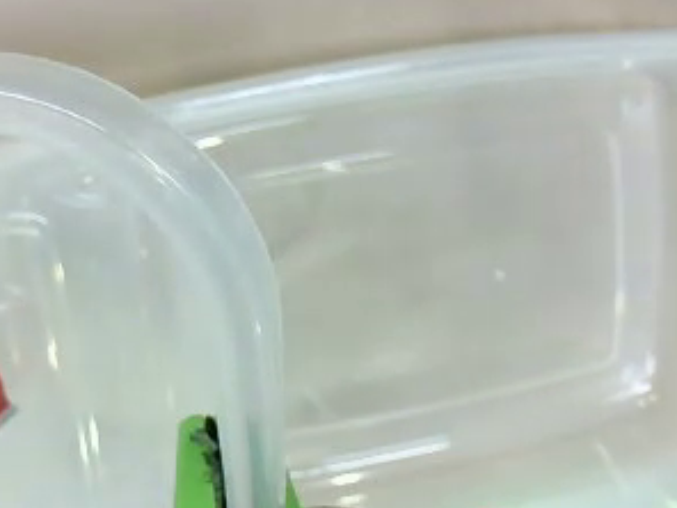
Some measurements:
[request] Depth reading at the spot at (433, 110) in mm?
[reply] Approx. 330mm
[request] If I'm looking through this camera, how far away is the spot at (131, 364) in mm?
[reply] Approx. 309mm
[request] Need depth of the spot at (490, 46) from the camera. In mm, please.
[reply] Approx. 326mm
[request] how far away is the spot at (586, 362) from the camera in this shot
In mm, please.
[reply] Approx. 381mm
